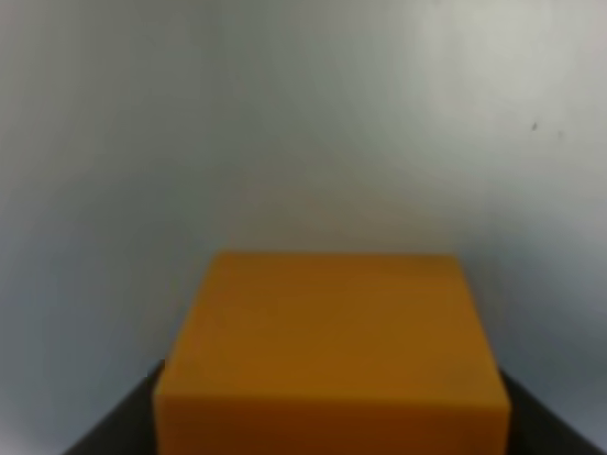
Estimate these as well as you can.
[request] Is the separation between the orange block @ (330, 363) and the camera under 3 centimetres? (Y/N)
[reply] N
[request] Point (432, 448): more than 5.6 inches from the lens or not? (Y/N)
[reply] N
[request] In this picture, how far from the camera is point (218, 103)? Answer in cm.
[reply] 10.1 centimetres
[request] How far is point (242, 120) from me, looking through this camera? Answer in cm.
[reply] 10.2 centimetres
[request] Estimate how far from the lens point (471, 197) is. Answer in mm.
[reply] 104 millimetres
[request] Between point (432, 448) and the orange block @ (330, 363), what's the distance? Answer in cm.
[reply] 1.5 centimetres
